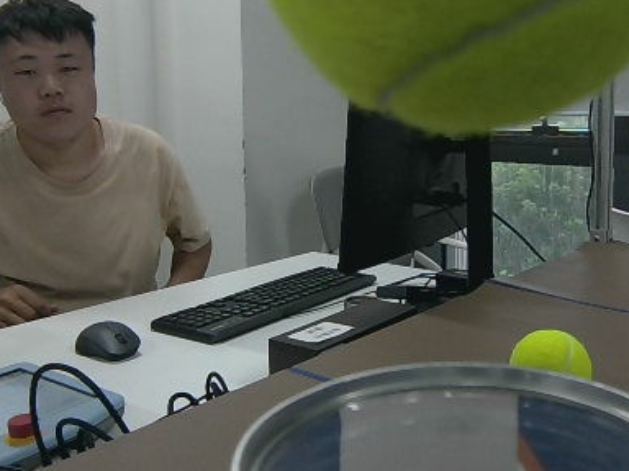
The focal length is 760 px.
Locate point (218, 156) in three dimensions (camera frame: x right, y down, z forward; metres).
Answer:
(-0.306, -0.256, 2.459)

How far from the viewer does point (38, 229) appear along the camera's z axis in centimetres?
140.2

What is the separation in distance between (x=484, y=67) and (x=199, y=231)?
1.51 meters

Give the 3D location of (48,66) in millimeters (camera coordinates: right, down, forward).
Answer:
(-438, -281, 1280)

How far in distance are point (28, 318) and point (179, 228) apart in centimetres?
34.0

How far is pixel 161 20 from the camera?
8.312 ft

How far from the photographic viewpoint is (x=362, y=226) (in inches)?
40.24

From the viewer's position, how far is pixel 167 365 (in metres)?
1.09

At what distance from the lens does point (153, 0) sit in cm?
252.4

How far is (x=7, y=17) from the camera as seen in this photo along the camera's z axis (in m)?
1.26

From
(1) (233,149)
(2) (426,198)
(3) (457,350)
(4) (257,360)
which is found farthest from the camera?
(1) (233,149)

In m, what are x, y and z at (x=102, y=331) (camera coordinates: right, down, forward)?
(-0.303, 0.137, 1.134)

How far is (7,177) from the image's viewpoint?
1376 mm

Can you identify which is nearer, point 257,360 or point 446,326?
point 446,326

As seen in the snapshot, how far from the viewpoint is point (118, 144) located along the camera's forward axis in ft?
4.84

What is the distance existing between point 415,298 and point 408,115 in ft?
3.67

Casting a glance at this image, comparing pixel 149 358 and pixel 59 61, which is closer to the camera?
pixel 149 358

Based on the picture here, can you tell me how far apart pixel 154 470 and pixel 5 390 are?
438 mm

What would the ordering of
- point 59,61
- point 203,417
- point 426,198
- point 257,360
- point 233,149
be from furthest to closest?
point 233,149
point 59,61
point 426,198
point 257,360
point 203,417

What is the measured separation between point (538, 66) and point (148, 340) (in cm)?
113.5

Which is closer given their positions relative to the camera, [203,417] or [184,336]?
[203,417]

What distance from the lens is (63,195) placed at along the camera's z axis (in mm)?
1413

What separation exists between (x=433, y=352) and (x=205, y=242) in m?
0.90
